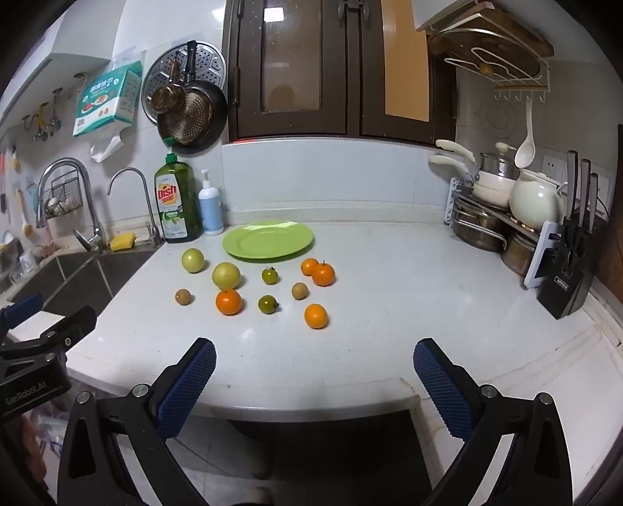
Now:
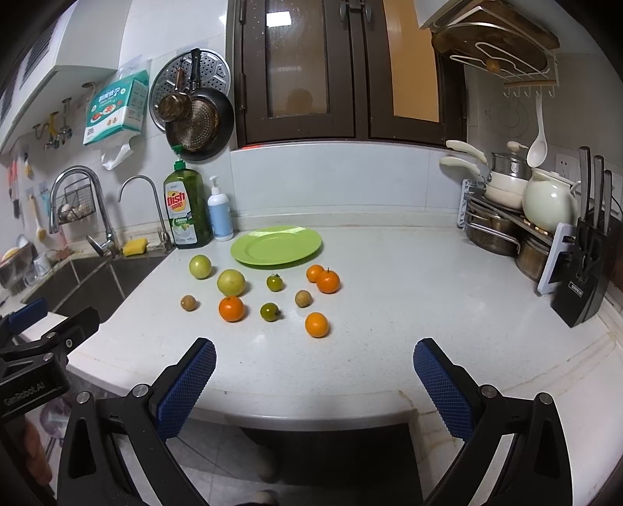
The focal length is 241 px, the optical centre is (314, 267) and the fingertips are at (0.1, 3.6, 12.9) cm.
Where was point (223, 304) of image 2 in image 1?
[220, 297]
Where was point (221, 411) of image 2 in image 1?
[222, 405]
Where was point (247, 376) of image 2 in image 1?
[248, 369]
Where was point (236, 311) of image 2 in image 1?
[234, 304]
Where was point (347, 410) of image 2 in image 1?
[350, 399]
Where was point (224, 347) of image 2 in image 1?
[223, 340]
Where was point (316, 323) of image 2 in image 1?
[316, 315]
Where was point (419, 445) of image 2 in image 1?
[423, 430]
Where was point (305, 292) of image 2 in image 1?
[302, 285]
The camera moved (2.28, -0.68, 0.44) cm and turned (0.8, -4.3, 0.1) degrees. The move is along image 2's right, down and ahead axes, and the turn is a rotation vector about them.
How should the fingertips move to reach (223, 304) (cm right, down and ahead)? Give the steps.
Same point in image 1: (220, 297)
Lens distortion: small
Without the rotation = (220, 297) rotated by (-0.8, 4.3, -0.1) degrees = (240, 300)
Disparity in x = 240 − 223 = 17 px
Pixels from centre = 240 − 314 = -74 px
Depth = (focal length × move right − pixels from centre × move ahead) ÷ disparity = (241 × 2.28 − (-74) × 0.44) ÷ 17 = (549.48 − (-32.56)) ÷ 17 = 582.04 ÷ 17 = 34.2 cm
Right of the camera ≈ -13.8 cm
Down from the camera ≈ 5.6 cm
From the fingertips = (right, down, depth) − fingertips = (-13.8, 5.6, 34.2) − (0.1, 3.6, 12.9) = (-13.9, 2.0, 21.3) cm
Is that point where the fingertips would close? no
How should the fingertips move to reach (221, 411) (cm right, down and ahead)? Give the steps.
Same point in image 1: (222, 405)
Lens distortion: too large to triangulate
Depth ≈ 22.2 cm
Right of the camera ≈ -10.6 cm
Down from the camera ≈ 16.3 cm
From the fingertips = (right, down, depth) − fingertips = (-10.6, 16.3, 22.2) − (0.1, 3.6, 12.9) = (-10.7, 12.7, 9.3) cm
Is that point where the fingertips would close? no
